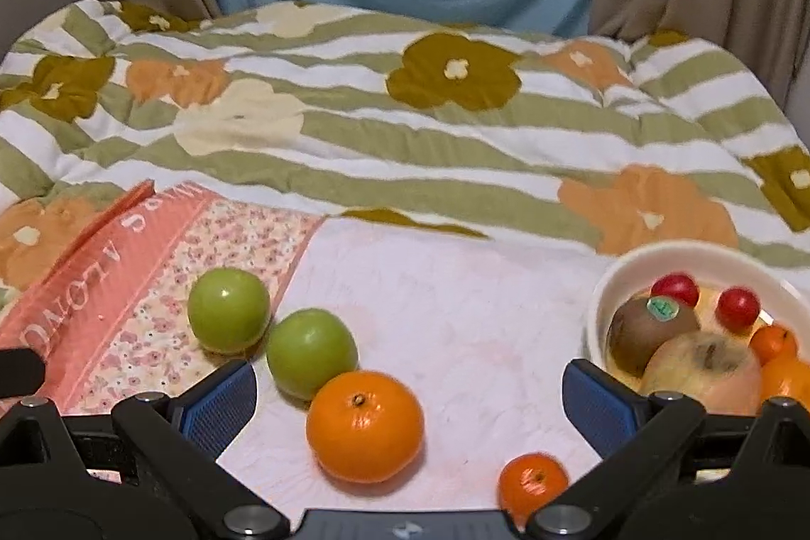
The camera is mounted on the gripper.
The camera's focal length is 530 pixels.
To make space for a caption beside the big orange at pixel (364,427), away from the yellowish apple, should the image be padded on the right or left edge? left
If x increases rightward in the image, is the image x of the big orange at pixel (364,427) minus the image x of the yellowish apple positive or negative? negative
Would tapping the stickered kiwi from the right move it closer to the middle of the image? yes
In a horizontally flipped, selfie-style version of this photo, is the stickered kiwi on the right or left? left
